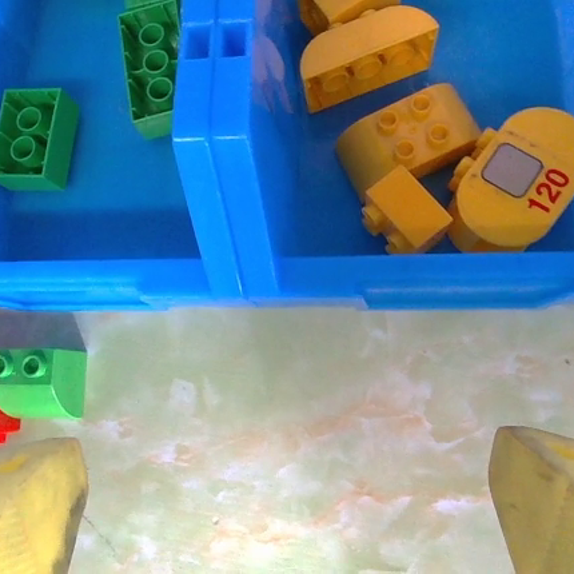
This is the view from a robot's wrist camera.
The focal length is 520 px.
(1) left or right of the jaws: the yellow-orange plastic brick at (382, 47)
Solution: right
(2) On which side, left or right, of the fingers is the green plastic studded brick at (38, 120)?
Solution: left
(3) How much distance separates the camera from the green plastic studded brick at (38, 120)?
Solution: 0.257m
